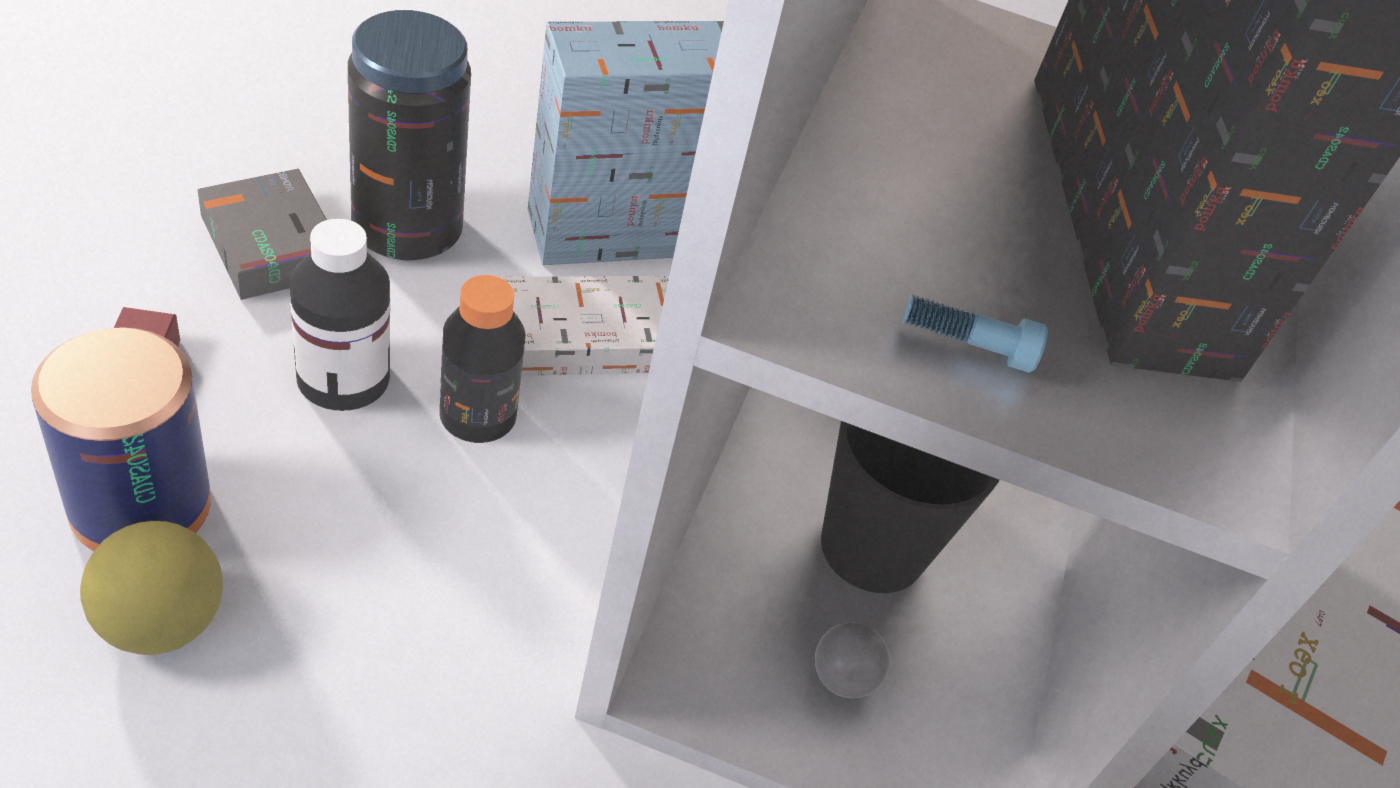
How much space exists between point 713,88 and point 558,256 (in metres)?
0.524

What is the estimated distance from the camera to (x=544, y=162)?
2.928 ft

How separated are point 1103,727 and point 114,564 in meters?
0.472

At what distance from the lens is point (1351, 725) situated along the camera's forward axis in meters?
0.721

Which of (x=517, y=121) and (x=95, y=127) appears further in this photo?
(x=517, y=121)

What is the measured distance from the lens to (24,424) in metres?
0.771

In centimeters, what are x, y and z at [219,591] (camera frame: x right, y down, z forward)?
(-24.2, 10.0, 68.0)

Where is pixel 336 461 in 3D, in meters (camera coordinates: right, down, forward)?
(-0.213, 0.040, 0.791)

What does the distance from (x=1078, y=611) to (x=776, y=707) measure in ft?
0.574

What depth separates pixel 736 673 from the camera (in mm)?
725

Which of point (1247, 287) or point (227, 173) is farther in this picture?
point (227, 173)

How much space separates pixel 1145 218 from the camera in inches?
19.63

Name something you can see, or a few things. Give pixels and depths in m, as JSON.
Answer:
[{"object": "bottle", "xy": [482, 362], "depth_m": 0.765}]

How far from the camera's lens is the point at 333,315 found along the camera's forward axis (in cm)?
75.6

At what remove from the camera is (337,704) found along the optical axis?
2.268ft

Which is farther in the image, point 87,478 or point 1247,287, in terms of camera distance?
point 87,478

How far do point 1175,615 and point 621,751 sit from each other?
29.1 centimetres

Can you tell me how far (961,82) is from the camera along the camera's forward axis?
2.051 feet
